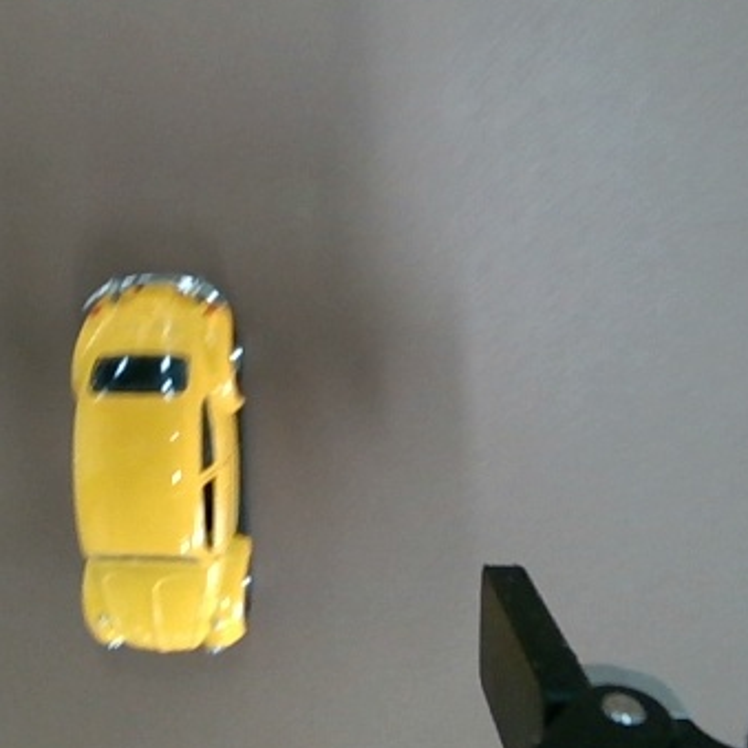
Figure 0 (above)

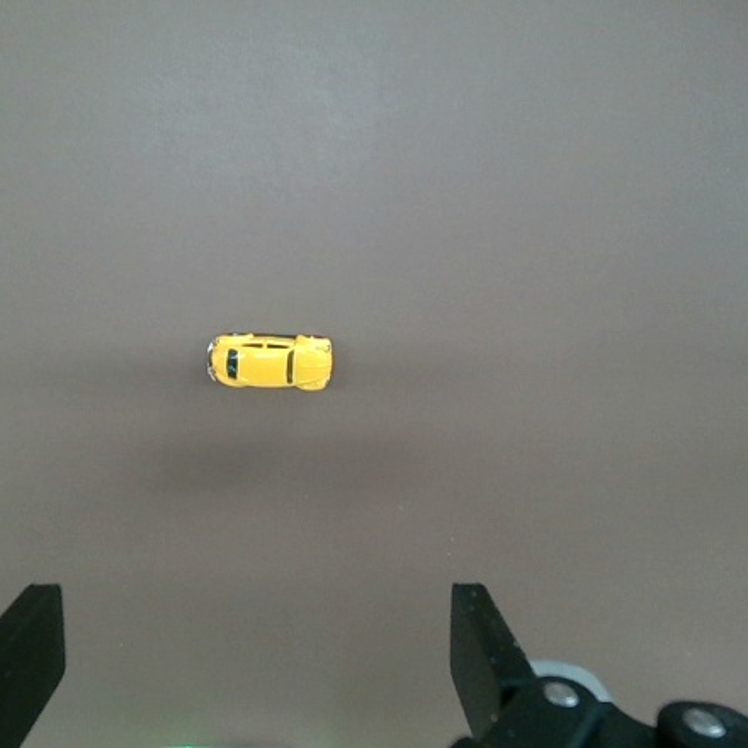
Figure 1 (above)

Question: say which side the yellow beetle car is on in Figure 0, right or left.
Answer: left

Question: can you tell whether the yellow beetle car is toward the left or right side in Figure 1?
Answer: left

